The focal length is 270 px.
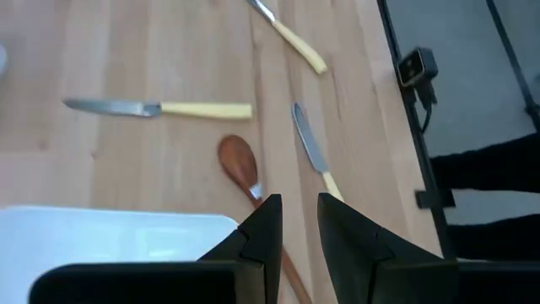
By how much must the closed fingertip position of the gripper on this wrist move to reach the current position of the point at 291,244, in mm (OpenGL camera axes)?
(12, -84, -205)

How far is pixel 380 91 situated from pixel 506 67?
212.8 centimetres

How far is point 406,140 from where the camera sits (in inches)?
15.83

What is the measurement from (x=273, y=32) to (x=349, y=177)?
243mm

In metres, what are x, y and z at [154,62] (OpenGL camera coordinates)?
(-0.152, 0.120, -0.352)

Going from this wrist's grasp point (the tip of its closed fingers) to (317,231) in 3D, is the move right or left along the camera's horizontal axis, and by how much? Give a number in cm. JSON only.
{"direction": "right", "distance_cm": 4.4}

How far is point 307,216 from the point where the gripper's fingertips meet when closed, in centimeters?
23.0

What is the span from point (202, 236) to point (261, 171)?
101 mm

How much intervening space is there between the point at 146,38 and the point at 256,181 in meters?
0.24

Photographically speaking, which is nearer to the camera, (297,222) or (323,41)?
(297,222)

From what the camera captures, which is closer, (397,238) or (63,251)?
(397,238)

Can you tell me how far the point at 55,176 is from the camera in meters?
0.28

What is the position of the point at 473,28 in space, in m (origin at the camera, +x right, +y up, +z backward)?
(1.447, 0.907, -1.939)

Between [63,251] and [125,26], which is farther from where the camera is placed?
[125,26]

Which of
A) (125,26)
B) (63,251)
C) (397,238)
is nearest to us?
(397,238)

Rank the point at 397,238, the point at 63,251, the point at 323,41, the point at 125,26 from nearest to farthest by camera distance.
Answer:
the point at 397,238, the point at 63,251, the point at 125,26, the point at 323,41

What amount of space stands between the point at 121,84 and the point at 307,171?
0.834 ft

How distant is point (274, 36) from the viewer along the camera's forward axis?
0.41m

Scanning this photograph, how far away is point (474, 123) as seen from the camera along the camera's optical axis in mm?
1647

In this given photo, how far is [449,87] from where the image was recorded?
169.9 centimetres

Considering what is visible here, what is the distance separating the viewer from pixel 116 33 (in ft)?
1.16

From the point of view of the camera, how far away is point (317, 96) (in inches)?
15.42

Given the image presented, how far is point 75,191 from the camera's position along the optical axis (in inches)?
11.11

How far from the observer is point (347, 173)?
0.36 m

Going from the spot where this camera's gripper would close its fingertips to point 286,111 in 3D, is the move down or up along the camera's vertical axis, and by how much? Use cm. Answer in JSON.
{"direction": "up", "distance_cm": 7.7}

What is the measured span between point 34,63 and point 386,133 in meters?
0.46

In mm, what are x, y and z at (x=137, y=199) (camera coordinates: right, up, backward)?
(-145, -48, -294)
